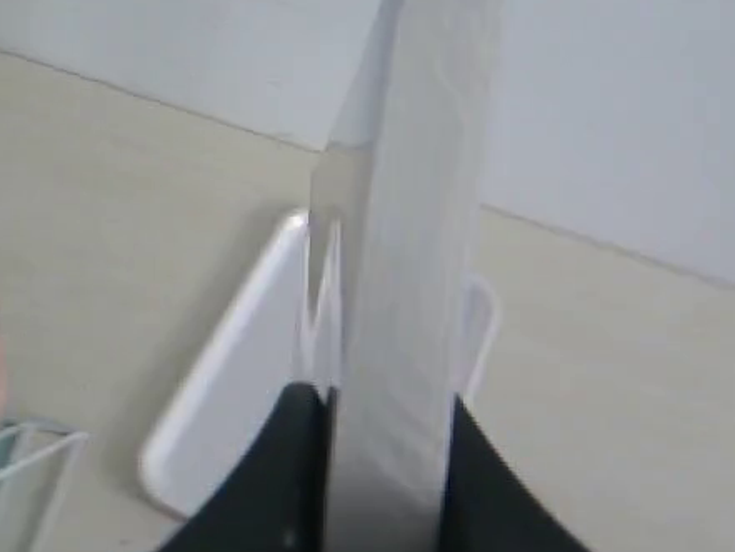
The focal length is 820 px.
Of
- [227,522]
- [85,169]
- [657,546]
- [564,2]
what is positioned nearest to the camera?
[227,522]

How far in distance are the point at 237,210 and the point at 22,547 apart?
0.962 feet

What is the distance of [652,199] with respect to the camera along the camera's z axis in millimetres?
673

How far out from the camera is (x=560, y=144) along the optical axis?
649 millimetres

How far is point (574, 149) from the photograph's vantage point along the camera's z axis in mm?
648

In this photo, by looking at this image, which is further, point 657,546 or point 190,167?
point 190,167

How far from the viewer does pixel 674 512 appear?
619 mm

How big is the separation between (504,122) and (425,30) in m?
0.580

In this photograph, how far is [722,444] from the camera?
65.6 centimetres

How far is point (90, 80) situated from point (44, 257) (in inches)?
7.43

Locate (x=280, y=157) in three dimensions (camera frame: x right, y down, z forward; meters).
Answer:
(-0.077, -0.105, 0.724)

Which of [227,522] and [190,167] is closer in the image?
[227,522]

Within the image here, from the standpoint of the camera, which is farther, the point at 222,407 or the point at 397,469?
the point at 222,407

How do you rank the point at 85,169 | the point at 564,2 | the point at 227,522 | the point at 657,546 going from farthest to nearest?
1. the point at 85,169
2. the point at 657,546
3. the point at 564,2
4. the point at 227,522

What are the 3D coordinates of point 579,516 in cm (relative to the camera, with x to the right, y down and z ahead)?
(15.2, 17.1, 60.4)

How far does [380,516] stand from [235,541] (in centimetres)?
1.4

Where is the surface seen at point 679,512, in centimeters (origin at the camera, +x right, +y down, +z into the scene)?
(22.9, 17.3, 62.0)

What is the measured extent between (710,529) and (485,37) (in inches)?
24.49

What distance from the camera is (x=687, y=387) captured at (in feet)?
2.220

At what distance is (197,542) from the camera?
77mm

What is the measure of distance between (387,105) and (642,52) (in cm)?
53.2

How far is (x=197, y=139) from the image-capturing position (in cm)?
71.9

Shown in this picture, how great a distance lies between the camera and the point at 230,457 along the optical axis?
0.574 metres
